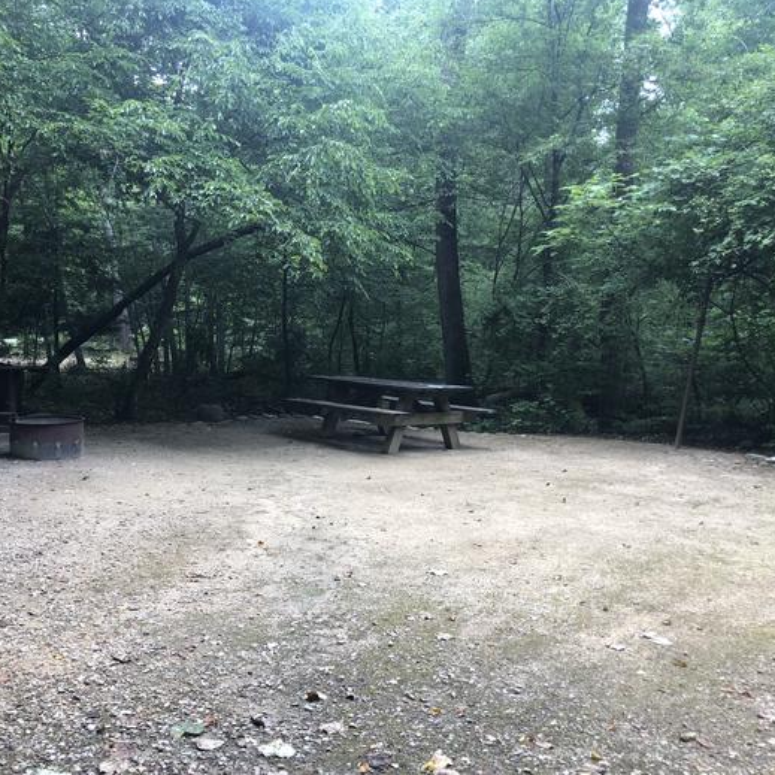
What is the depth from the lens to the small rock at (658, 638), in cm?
276.8
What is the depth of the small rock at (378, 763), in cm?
196.1
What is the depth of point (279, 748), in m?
1.992
